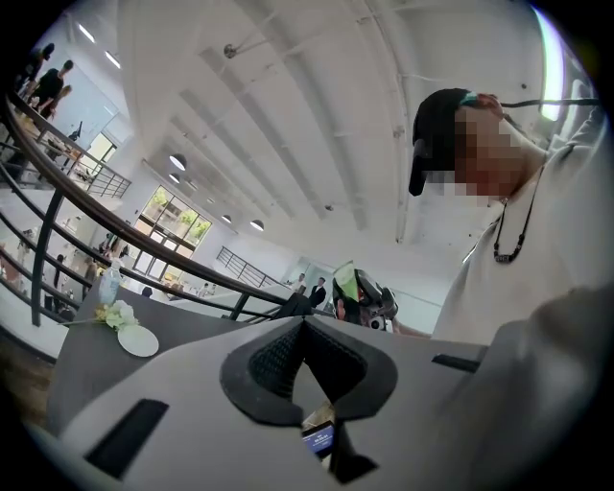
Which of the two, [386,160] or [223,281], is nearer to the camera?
[223,281]

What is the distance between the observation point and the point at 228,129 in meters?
2.907

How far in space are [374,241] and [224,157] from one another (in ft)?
17.374

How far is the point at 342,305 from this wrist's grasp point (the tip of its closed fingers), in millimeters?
198

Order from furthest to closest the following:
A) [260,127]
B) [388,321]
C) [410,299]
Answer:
1. [410,299]
2. [260,127]
3. [388,321]

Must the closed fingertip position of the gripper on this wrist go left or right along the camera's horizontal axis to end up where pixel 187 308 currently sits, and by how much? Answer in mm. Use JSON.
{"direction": "left", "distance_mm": 1933}

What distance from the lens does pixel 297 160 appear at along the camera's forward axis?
3.179m

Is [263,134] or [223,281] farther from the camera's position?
[263,134]

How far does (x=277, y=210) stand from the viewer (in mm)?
5775

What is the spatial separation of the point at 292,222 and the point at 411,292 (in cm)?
479.1

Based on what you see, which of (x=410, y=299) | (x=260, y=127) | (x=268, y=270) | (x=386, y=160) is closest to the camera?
(x=386, y=160)

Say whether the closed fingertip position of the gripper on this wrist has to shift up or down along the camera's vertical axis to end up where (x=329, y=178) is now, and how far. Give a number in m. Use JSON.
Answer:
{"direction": "up", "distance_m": 1.639}

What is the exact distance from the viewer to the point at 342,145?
2.250 metres

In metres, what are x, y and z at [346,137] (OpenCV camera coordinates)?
(0.702, -1.823, 2.080)

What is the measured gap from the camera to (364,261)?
395.0cm

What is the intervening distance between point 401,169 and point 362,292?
7.923 feet

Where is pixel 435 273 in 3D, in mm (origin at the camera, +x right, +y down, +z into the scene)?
(3165, 690, 2832)

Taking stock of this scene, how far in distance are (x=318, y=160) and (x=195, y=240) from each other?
23.175 feet

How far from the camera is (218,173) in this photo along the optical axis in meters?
4.538

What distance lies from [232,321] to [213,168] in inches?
216.78

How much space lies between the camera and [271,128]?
262.6 cm

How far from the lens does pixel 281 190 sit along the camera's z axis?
453.1 centimetres

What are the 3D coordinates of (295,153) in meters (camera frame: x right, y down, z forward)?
(-0.209, -2.104, 3.017)

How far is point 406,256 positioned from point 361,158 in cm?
270.2

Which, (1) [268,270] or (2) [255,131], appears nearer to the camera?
(2) [255,131]

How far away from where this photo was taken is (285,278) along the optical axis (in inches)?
203.26

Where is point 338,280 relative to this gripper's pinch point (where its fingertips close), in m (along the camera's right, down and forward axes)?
(0.060, 0.018, 0.180)
